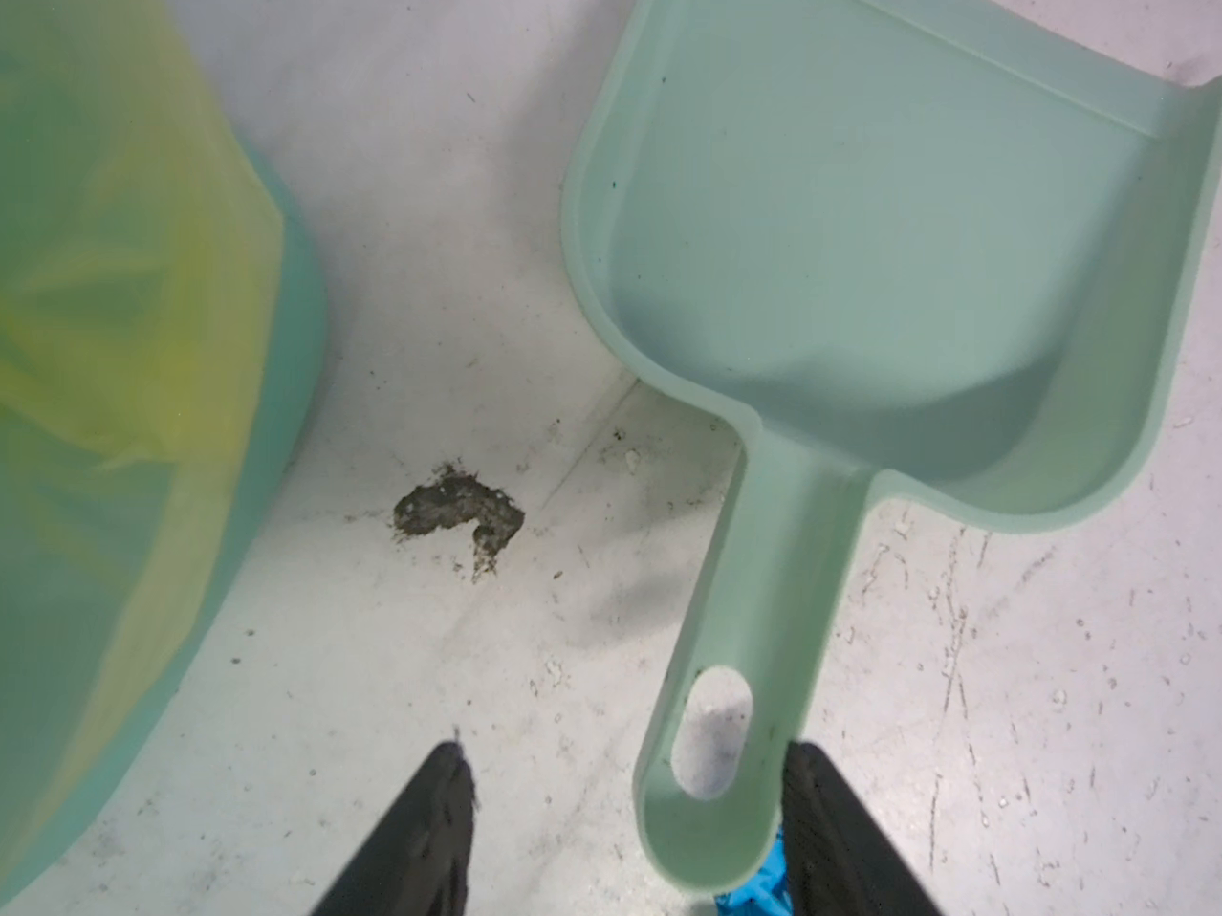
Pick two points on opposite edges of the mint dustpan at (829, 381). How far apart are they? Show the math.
Real size ≈ 20.3 cm
Edge pixels: (641, 842), (986, 0)
Apparent size = √((986 − 641)² + (842 − 0)²) = 910 px
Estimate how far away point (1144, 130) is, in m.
0.169
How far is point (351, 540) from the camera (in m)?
0.164
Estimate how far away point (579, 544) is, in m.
0.165
